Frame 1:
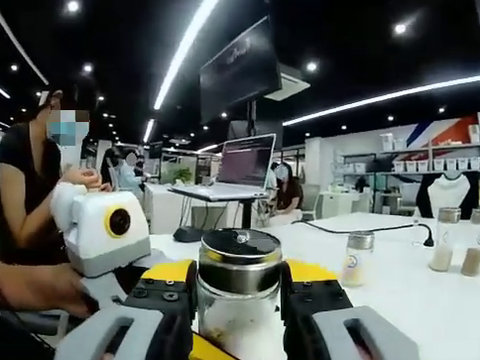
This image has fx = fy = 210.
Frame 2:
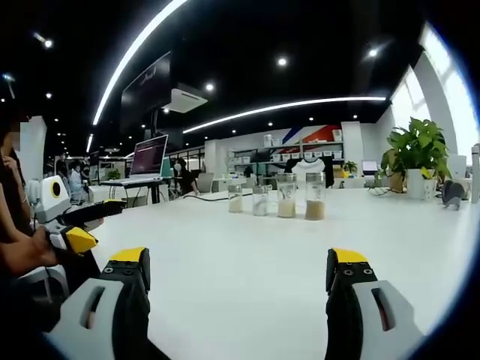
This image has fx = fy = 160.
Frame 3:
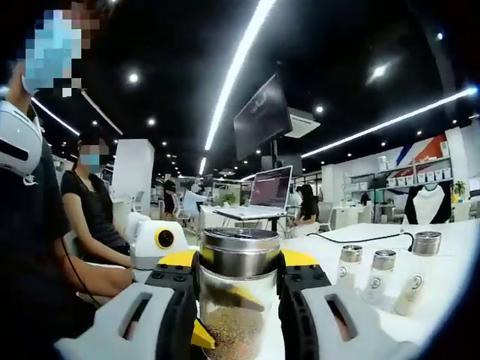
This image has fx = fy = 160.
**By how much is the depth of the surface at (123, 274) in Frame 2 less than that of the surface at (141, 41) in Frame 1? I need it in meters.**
2.38

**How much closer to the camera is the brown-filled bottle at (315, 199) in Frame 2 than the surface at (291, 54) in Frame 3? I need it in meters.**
1.35

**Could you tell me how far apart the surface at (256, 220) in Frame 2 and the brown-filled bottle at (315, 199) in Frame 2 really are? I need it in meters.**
0.16

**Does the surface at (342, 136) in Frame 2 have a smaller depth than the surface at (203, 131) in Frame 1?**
yes

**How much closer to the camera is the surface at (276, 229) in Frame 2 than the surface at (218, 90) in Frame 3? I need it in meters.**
2.33

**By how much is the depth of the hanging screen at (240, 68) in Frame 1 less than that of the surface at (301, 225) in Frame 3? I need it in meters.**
1.26

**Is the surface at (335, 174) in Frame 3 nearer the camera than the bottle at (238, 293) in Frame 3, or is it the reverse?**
bottle at (238, 293) in Frame 3

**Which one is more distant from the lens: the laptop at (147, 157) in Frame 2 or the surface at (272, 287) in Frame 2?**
laptop at (147, 157) in Frame 2

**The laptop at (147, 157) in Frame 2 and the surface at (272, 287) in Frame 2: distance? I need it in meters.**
0.92

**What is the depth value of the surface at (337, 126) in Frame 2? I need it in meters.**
4.39

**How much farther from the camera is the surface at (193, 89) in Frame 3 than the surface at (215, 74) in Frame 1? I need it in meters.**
1.62

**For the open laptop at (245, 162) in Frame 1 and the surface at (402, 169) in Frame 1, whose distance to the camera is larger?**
surface at (402, 169) in Frame 1

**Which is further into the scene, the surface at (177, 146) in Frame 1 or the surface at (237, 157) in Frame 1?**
surface at (177, 146) in Frame 1

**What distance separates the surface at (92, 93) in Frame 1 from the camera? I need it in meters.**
3.88

